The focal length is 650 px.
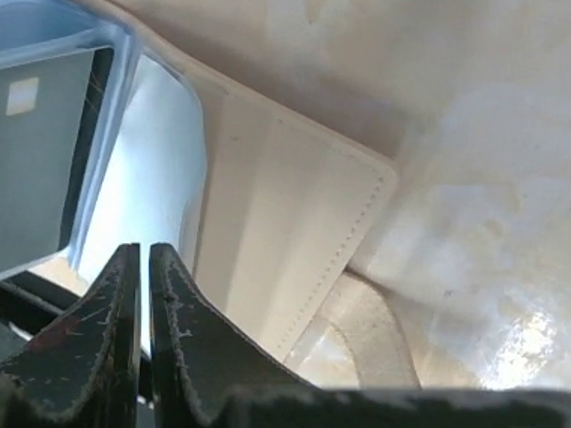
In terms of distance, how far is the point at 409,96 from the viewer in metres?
0.156

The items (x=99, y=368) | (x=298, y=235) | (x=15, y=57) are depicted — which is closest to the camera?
(x=99, y=368)

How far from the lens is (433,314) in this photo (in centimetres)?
18.7

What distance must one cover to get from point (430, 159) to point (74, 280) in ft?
0.471

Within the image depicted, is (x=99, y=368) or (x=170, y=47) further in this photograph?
(x=170, y=47)

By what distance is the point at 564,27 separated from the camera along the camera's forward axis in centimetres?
13.8

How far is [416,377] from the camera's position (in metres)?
0.198

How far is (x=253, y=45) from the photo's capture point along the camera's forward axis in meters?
0.161

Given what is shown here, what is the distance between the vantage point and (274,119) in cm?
17.1

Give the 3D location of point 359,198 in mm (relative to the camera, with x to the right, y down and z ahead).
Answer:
(18, -4, 175)

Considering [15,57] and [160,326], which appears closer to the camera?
[160,326]

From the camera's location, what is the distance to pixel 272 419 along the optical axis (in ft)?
0.110

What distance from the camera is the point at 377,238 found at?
0.180 meters

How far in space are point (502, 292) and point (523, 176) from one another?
3.4 centimetres

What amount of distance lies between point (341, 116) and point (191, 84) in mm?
41

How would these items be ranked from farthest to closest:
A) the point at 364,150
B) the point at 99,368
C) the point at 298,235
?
the point at 298,235 → the point at 364,150 → the point at 99,368

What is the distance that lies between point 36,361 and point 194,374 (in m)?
0.020

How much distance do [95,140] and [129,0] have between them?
0.138 ft

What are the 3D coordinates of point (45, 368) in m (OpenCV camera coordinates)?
(-0.028, 0.018, 0.074)

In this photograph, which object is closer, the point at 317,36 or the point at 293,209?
the point at 317,36

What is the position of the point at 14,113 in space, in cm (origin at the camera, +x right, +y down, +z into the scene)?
(-6.9, -2.6, 15.7)

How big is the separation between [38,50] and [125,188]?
0.054 meters

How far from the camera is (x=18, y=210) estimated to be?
7.15 inches
